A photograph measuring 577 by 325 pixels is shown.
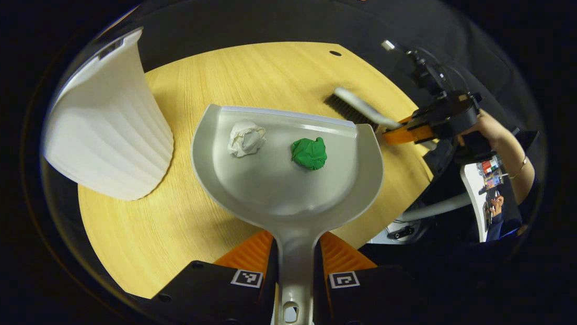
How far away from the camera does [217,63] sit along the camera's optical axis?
358 mm

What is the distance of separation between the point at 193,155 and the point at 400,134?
0.297m

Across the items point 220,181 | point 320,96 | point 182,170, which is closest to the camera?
point 220,181

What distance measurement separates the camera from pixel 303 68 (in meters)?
0.388

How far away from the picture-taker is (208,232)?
18.3cm

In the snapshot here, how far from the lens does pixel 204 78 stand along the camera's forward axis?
322mm

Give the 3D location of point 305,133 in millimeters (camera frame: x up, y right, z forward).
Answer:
(39, 20, 193)

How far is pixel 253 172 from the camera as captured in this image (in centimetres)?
16.9

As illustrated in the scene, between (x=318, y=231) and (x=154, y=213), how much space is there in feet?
0.758

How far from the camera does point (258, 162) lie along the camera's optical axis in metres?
0.174

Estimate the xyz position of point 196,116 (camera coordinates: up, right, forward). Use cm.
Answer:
(9.5, -17.0, 26.6)

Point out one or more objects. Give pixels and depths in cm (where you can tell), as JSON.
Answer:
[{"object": "green paper ball", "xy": [309, 153], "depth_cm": 17.1}, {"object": "crumpled white paper ball", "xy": [245, 138], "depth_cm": 16.6}, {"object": "broom", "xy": [359, 107], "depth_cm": 27.5}, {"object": "white ribbed garbage bin", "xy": [108, 132]}, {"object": "wooden desktop", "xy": [252, 69], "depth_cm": 35.8}, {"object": "grey dustpan", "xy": [283, 185], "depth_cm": 16.8}]

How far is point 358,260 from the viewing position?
8.0cm

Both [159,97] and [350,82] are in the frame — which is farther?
[350,82]

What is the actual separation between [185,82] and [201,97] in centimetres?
10.4

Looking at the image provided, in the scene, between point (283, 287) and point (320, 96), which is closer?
point (283, 287)

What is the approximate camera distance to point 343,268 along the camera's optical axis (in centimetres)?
7.5

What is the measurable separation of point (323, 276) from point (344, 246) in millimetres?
36
